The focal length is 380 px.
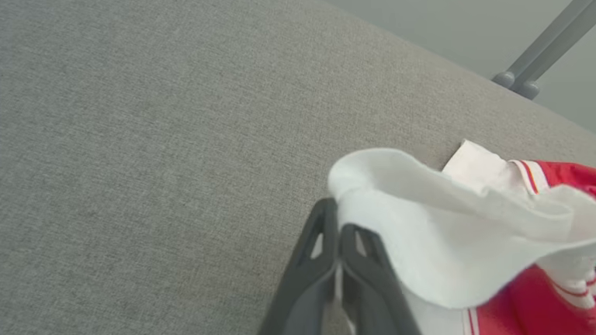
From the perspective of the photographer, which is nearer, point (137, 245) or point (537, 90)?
point (137, 245)

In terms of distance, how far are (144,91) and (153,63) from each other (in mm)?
28

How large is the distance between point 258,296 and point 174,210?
0.218ft

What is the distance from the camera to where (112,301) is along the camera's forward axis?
0.596 ft

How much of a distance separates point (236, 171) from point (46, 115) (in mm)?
112

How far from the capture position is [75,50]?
0.262 m

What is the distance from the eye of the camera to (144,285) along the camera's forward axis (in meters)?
0.189

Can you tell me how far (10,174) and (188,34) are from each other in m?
0.157

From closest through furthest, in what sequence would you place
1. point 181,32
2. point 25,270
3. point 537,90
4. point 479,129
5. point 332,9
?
point 25,270, point 181,32, point 479,129, point 332,9, point 537,90

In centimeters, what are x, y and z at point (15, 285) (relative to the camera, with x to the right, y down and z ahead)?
(-12.9, 5.4, 17.5)

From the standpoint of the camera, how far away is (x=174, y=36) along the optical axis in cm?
29.3

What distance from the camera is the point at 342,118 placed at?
290 millimetres

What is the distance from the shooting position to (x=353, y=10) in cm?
69.8

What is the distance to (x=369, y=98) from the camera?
0.315 metres

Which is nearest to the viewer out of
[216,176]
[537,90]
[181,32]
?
[216,176]

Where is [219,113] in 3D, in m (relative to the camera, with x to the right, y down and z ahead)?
(-0.052, -0.036, 0.260)

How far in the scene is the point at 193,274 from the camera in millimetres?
197

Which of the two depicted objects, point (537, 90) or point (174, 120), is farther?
point (537, 90)

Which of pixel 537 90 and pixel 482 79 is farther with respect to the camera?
pixel 537 90

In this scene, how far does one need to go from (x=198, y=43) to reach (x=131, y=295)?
190 mm

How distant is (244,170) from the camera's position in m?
0.239

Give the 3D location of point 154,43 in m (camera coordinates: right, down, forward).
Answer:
(-0.103, -0.089, 0.284)

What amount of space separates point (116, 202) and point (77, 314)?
0.058m
